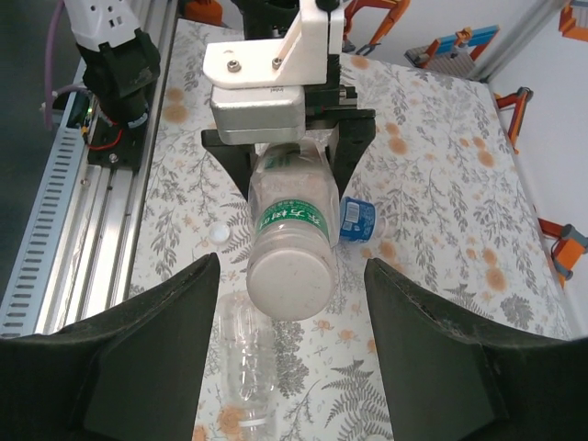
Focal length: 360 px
Would a student be correct in claiming the camera is closer to the blue-labelled bottle at (358, 219) than to the held bottle at (292, 241)?
No.
If the camera were focused on the held bottle at (292, 241), would switching to the blue-labelled bottle at (358, 219) mean focusing nearer?
No.
